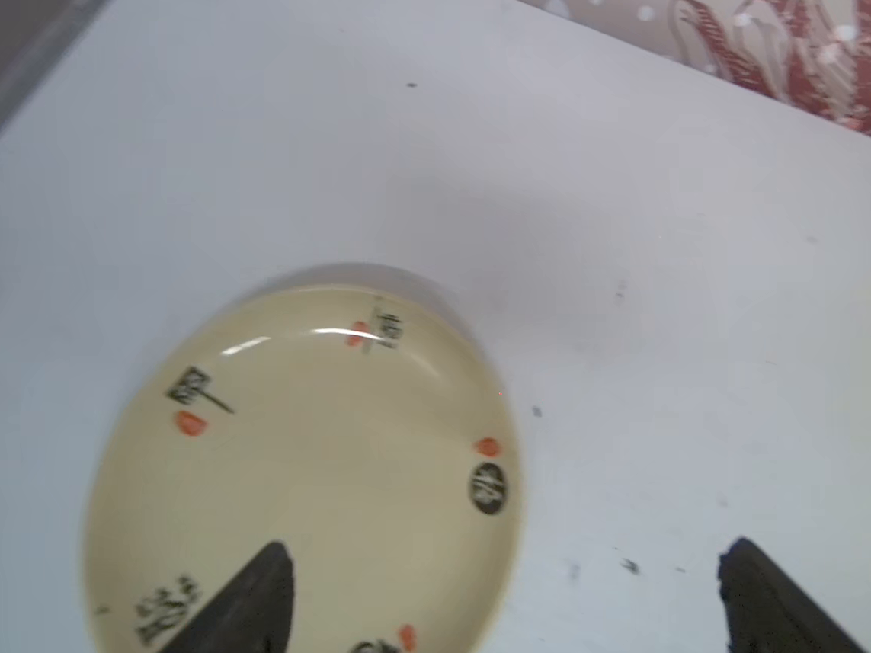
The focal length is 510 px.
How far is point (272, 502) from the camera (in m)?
0.196
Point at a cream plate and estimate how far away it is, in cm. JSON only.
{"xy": [318, 427], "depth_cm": 20.8}
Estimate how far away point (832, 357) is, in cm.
25.7
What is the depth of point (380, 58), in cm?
28.0
